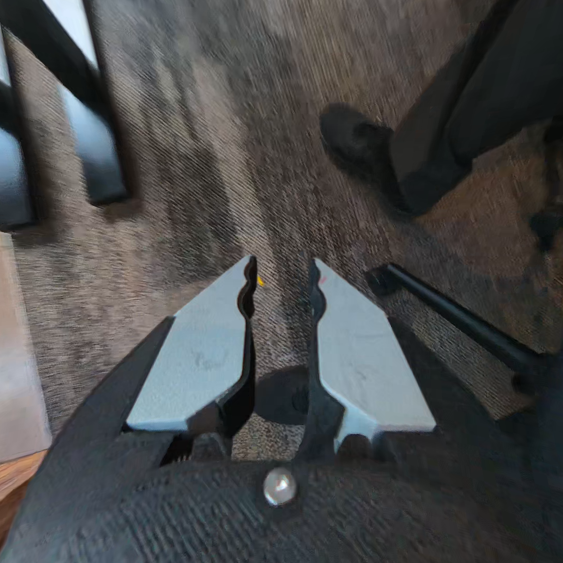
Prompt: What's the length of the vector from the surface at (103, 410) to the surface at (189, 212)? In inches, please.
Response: approximately 23.3 inches

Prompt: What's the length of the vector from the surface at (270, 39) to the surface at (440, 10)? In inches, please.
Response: approximately 15.4 inches

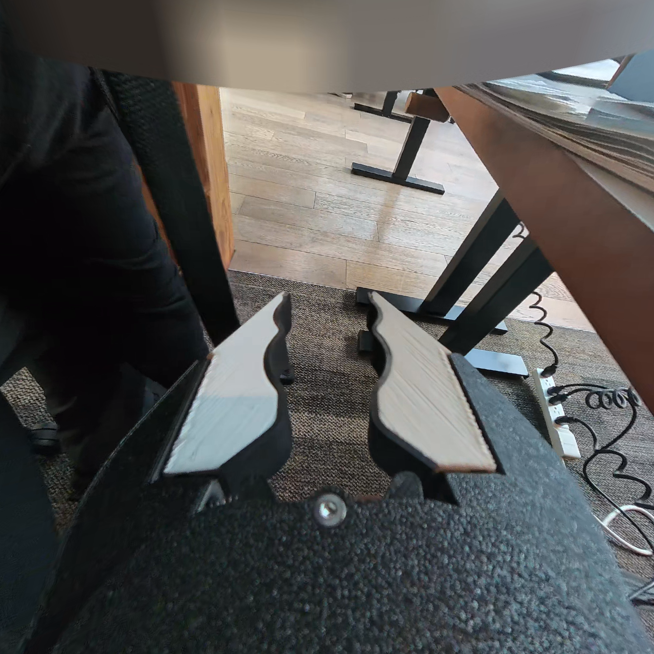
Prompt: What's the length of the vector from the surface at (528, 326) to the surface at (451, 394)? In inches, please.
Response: approximately 50.9 inches

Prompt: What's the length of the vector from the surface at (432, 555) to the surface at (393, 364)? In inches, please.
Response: approximately 2.0 inches

